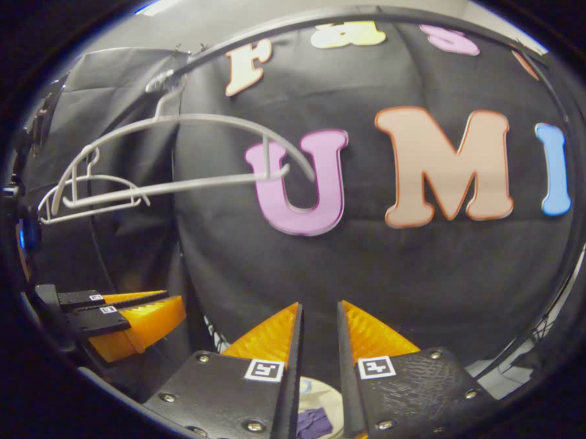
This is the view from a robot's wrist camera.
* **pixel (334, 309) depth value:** 54.4 cm
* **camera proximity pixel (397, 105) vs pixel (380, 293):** pixel (397, 105)
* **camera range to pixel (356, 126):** 43.0 cm
